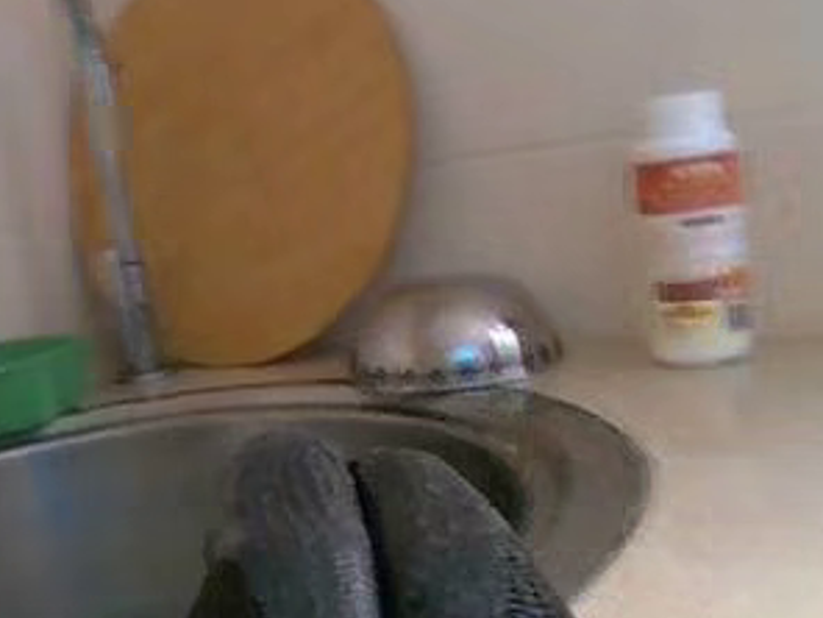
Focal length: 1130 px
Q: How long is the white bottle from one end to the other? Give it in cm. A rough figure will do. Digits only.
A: 13
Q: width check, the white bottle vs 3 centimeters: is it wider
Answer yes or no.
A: yes
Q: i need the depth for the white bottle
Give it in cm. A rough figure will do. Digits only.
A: 54
